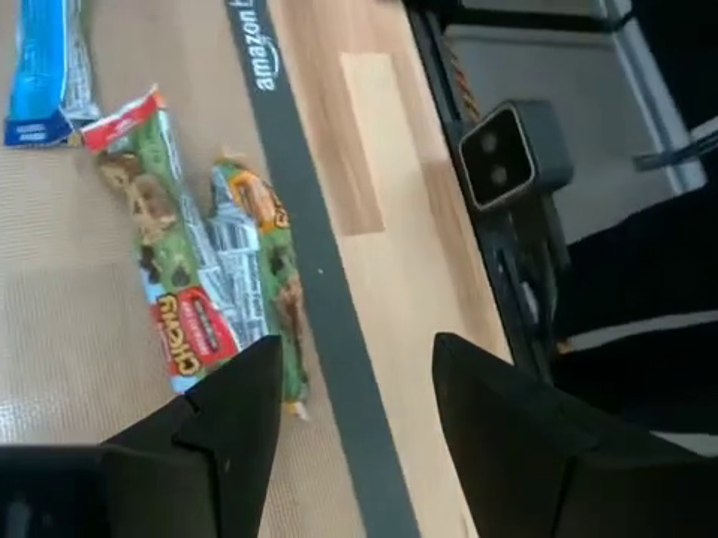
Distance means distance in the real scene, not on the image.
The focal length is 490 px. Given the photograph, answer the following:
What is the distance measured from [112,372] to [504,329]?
8.40 inches

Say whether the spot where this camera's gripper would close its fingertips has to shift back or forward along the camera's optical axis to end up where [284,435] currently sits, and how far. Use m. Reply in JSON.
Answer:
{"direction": "forward", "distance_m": 0.115}

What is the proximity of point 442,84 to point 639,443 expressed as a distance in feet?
0.924

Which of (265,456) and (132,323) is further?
(132,323)

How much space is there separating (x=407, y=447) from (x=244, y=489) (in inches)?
7.46

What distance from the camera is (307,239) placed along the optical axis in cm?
25.6

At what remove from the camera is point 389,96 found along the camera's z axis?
0.974 feet

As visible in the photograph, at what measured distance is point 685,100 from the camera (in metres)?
1.576

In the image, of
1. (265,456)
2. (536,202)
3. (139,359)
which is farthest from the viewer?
(536,202)

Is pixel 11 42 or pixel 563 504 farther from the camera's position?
pixel 11 42

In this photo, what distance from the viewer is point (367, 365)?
25.1cm

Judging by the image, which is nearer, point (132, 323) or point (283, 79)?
point (132, 323)

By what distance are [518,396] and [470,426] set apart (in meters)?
0.015

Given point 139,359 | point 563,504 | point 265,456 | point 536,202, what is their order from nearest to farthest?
1. point 563,504
2. point 265,456
3. point 139,359
4. point 536,202

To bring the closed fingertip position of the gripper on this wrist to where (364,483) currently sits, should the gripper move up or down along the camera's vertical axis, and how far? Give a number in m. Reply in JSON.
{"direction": "down", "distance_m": 0.084}

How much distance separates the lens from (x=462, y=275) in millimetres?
291

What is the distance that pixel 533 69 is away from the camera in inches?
56.52

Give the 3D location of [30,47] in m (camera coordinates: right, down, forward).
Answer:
(-0.142, -0.096, 0.198)

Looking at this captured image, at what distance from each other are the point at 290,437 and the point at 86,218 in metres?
0.140

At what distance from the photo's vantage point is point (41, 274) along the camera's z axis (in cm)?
20.1

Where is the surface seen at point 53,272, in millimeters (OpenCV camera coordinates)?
(-136, 2, 204)

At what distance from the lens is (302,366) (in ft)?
0.743

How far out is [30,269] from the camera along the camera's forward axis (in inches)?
7.89

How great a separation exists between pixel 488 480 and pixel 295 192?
0.203m

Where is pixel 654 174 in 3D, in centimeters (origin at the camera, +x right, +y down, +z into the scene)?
(87.6, -28.3, 151.4)

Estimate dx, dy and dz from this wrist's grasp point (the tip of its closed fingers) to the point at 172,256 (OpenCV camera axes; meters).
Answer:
(-0.082, -0.026, 0.095)

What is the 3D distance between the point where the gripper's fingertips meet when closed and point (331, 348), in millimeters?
138
